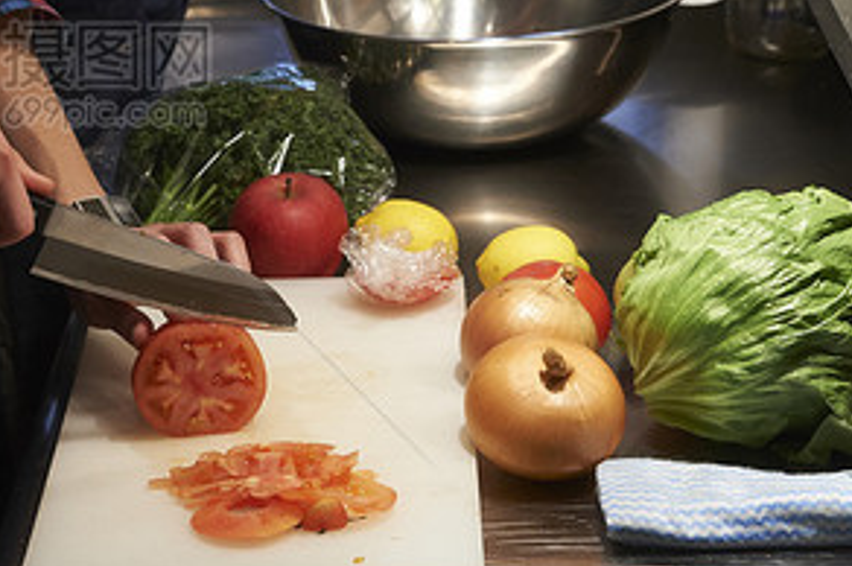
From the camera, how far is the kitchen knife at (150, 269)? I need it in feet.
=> Looks like 5.2 ft.
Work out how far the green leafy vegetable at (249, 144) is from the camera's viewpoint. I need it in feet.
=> Roughly 6.0 ft.
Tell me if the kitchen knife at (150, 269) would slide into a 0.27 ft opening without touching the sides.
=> yes
